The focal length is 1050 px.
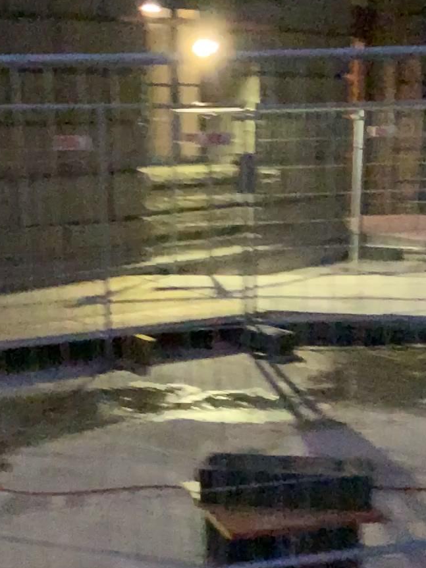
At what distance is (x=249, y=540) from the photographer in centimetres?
394

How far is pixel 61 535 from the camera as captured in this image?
14.2 ft

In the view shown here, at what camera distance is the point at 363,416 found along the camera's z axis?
3.82m

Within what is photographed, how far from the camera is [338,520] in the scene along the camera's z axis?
3.96 metres
